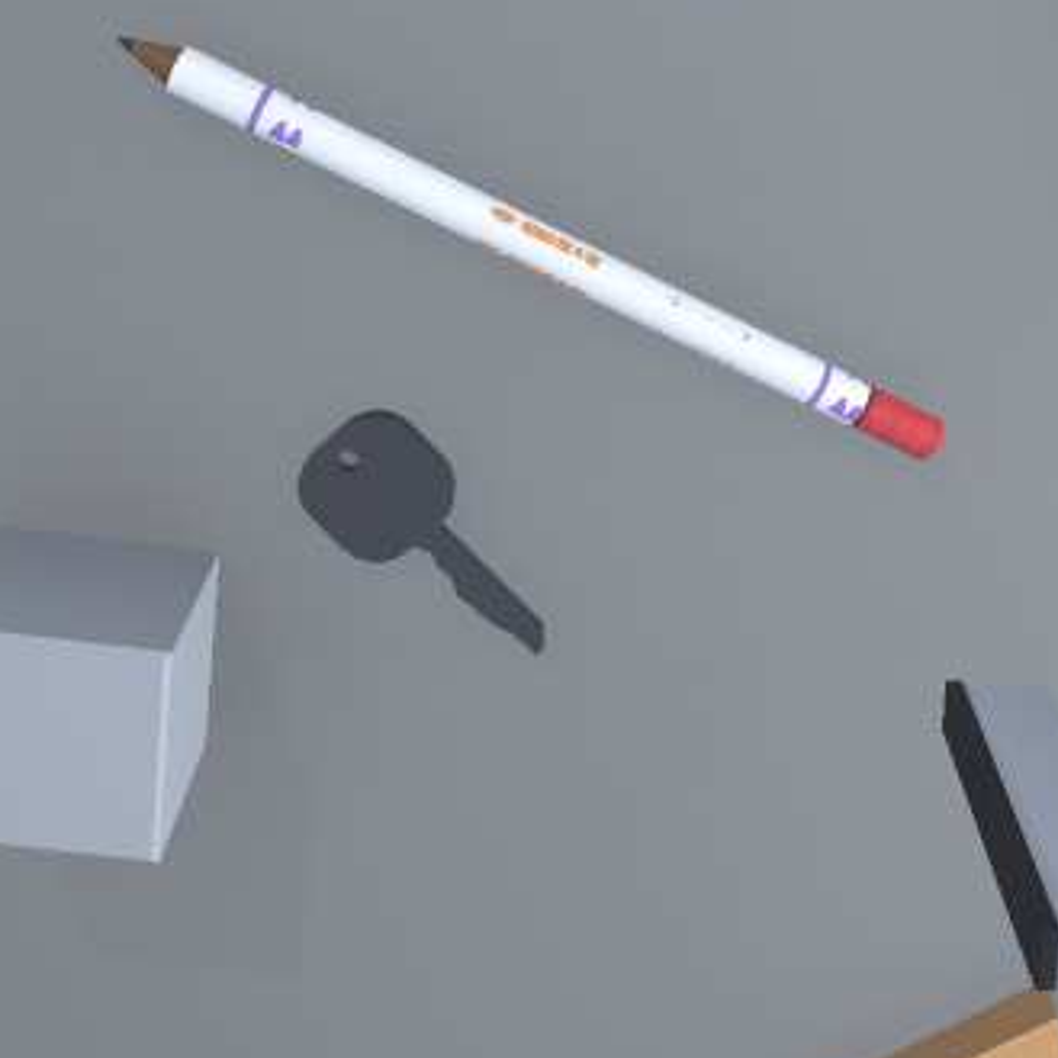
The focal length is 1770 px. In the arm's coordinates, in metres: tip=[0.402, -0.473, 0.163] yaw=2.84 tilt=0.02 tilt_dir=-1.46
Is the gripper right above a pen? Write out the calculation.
Pen: pixel (538, 246)
Going straight down, the gripper lands at: (432, 218)
Offset right in the image ≈ 0.018 m
Offset up in the image ≈ -0.003 m
Image right, in the arm's axes = (cos(yaw), sin(yaw)) = (cos(2.84), sin(2.84)) = (-0.955, 0.297)
Image up, in the arm's axes = (-sin(yaw), cos(yaw)) = (-0.297, -0.955)
Move = offset right × image right + offset up × image up = 0.018 × (-0.955, 0.297) + (-0.003) × (-0.297, -0.955) = (-0.016, 0.008) m
Goal = tip + move = (0.402, -0.473) + (-0.016, 0.008) = (0.386, -0.465) m
Distance to move = √((-0.016)² + 0.008²) = 0.018 m
Lined up (within 0.02 m)? 0.018 < 0.02, so yes
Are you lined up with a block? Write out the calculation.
Block: pixel (65, 693)
Going straight down, the gripper lands at: (432, 218)
Offset right in the image ≈ -0.056 m
Offset up in the image ≈ -0.066 m
Image right, in the arm's axes = (cos(yaw), sin(yaw)) = (cos(2.84), sin(2.84)) = (-0.955, 0.297)
Image up, in the arm's axes = (-sin(yaw), cos(yaw)) = (-0.297, -0.955)
Move = offset right × image right + offset up × image up = -0.056 × (-0.955, 0.297) + (-0.066) × (-0.297, -0.955) = (0.073, 0.046) m
Goal = tip + move = (0.402, -0.473) + (0.073, 0.046) = (0.475, -0.427) m
Distance to move = √(0.073² + 0.046²) = 0.086 m
Lined up (within 0.02 m)? 0.086 ≥ 0.02, so no
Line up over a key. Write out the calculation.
Key: pixel (403, 512)
Going straight down, the gripper lands at: (432, 218)
Offset right in the image ≈ -0.006 m
Offset up in the image ≈ -0.051 m
Image right, in the arm's axes = (cos(yaw), sin(yaw)) = (cos(2.84), sin(2.84)) = (-0.955, 0.297)
Image up, in the arm's axes = (-sin(yaw), cos(yaw)) = (-0.297, -0.955)
Move = offset right × image right + offset up × image up = -0.006 × (-0.955, 0.297) + (-0.051) × (-0.297, -0.955) = (0.021, 0.047) m
Goal = tip + move = (0.402, -0.473) + (0.021, 0.047) = (0.423, -0.426) m
Distance to move = √(0.021² + 0.047²) = 0.051 m
Already lined up (within 0.02 m)? 0.051 ≥ 0.02, so no
